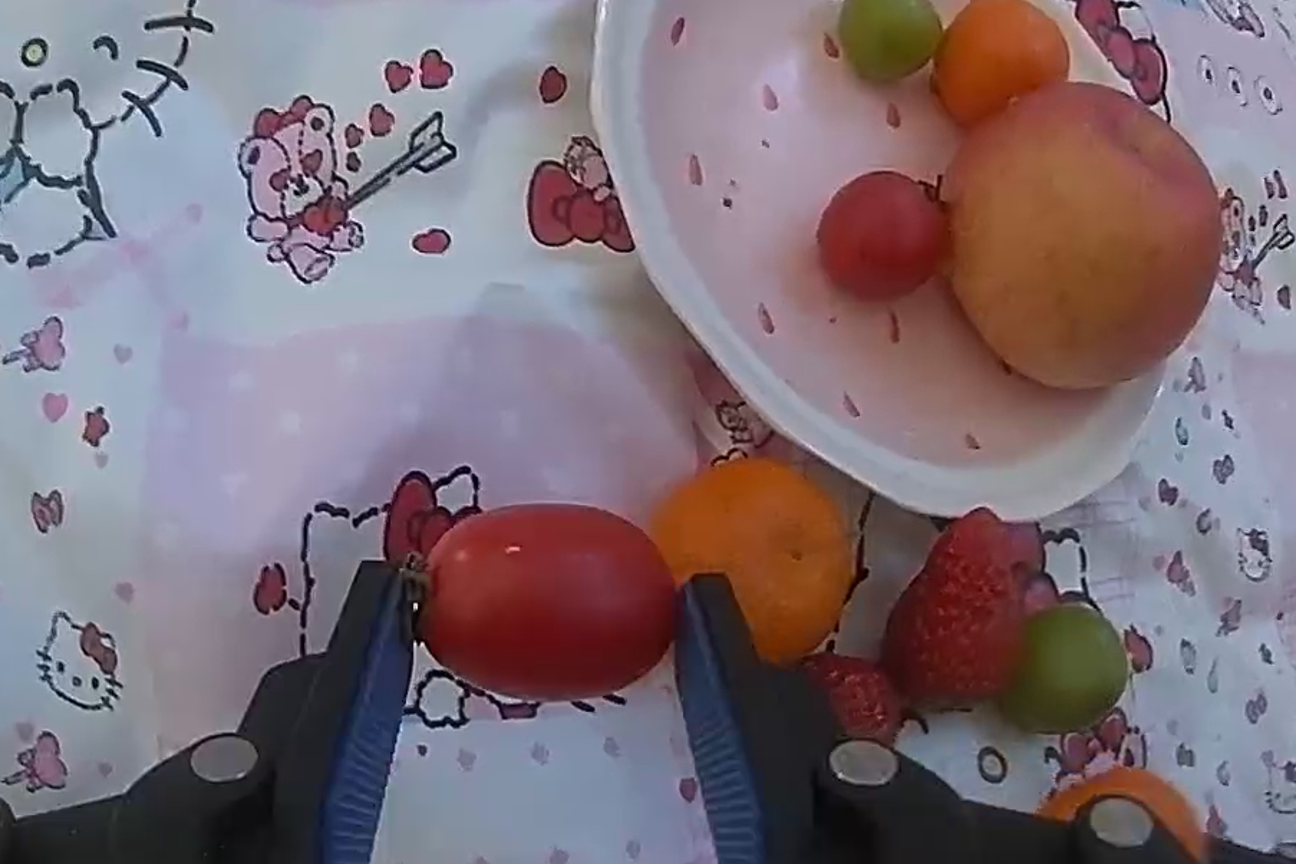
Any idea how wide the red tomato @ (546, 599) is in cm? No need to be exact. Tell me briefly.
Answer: Something like 3 centimeters.
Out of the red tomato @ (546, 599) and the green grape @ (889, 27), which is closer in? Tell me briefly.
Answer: The red tomato is closest.
